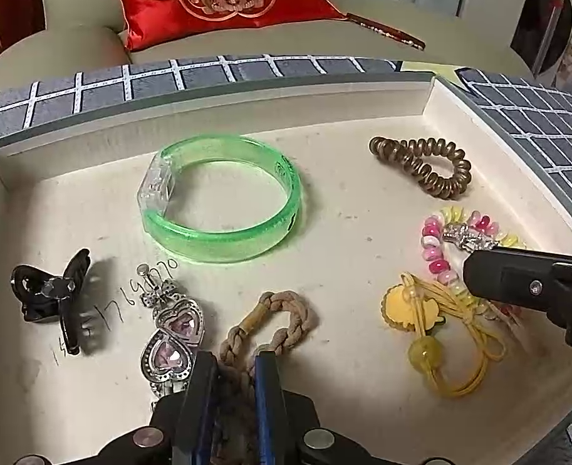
<question>Who's closer to the camera, the spot at pixel (4, 413) or the spot at pixel (455, 412)?</question>
<answer>The spot at pixel (4, 413).</answer>
<question>Is the camera more than 7 inches away from the spot at pixel (511, 105)?</question>
<answer>Yes.</answer>
<question>Which is farther out, the spot at pixel (62, 128) or the spot at pixel (332, 417)?</question>
<answer>The spot at pixel (62, 128).</answer>
<question>Measure the straight-line distance from the spot at pixel (511, 105) to the spot at pixel (332, 417). [inches]</question>
<answer>About 14.1 inches.</answer>
<question>How far back is the spot at pixel (313, 168) relative to the spot at pixel (151, 231), as seen by the camera (inches)?</question>
<answer>About 2.0 inches.</answer>
